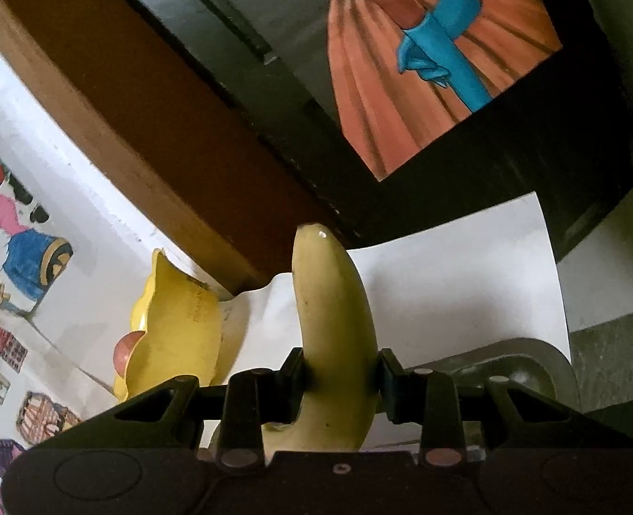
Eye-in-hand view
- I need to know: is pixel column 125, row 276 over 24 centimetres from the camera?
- yes
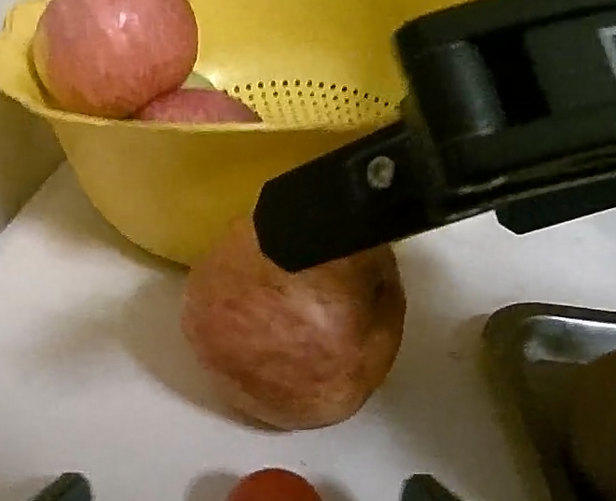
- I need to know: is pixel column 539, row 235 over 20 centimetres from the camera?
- yes
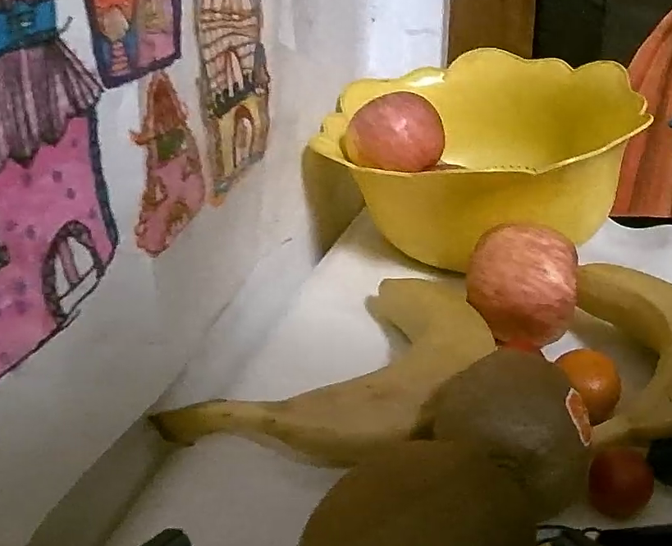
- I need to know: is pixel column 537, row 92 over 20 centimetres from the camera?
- yes
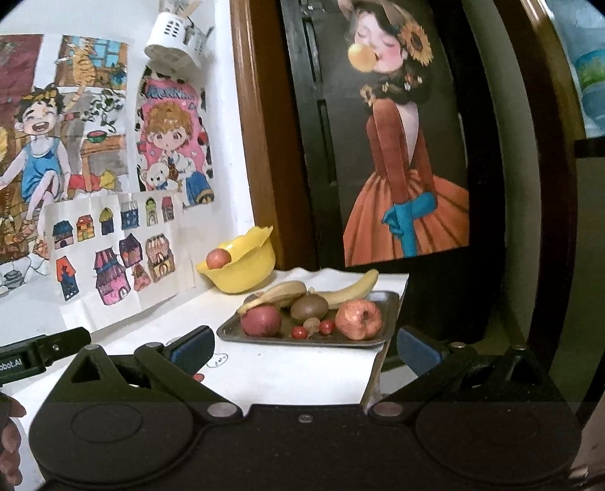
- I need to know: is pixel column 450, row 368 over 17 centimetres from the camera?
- no
